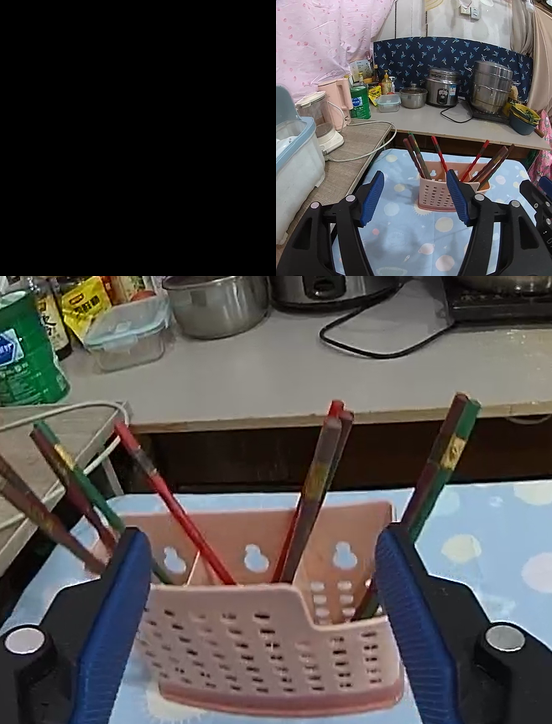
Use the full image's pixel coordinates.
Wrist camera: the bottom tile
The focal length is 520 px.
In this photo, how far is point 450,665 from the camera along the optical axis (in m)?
0.082

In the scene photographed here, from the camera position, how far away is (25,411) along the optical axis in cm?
71.4

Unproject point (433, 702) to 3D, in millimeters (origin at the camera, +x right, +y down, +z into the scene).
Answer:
(27, 36, 83)

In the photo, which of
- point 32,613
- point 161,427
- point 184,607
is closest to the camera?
point 184,607

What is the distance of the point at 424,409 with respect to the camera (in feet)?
1.879

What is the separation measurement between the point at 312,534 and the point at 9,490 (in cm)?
18.2

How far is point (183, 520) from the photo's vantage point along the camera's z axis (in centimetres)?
32.8

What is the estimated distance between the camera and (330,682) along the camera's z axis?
32.9 cm

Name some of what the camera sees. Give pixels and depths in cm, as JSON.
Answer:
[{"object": "pink basket", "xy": [277, 644], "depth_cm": 30.8}]

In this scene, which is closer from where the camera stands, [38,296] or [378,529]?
[378,529]

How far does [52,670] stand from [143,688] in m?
0.347

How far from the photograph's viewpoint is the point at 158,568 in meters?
0.356

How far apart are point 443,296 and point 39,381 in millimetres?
698

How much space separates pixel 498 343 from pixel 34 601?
0.669 meters

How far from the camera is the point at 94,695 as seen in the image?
0.267 feet

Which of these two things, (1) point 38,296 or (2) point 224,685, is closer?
(2) point 224,685

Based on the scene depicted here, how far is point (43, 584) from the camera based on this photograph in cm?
51.3

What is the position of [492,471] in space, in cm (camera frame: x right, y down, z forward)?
(31.6, -3.3, 71.4)
